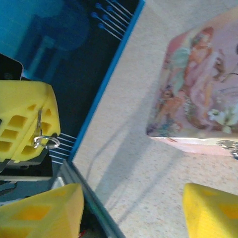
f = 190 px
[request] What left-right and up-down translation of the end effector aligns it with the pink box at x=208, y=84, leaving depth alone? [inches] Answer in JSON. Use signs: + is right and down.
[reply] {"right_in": 3.7, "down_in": -0.3}
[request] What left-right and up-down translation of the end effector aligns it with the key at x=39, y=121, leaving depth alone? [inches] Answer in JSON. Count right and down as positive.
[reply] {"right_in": -2.7, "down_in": -0.3}
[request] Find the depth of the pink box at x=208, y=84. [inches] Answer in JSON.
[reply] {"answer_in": 9.2}
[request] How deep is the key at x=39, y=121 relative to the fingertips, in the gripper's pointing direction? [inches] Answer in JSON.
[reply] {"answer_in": 2.3}
